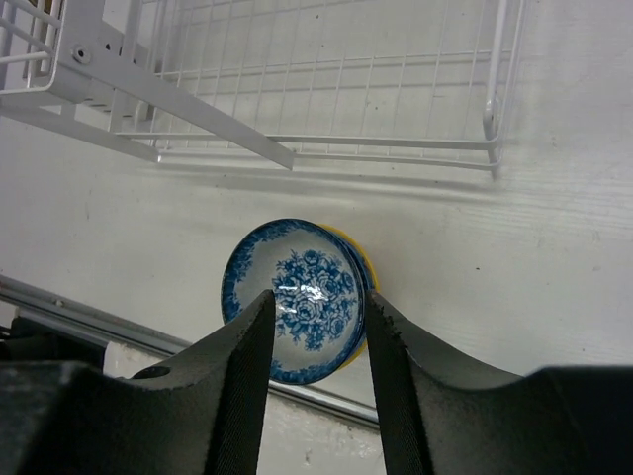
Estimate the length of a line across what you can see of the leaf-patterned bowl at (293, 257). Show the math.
True span ≈ 11.7 cm
Edges: (247, 236), (347, 359)
Span in pixels = √((347 - 247)² + (359 - 236)²) = 159 px
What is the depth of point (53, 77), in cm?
14.2
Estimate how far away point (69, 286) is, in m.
0.520
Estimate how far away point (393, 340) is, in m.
0.094
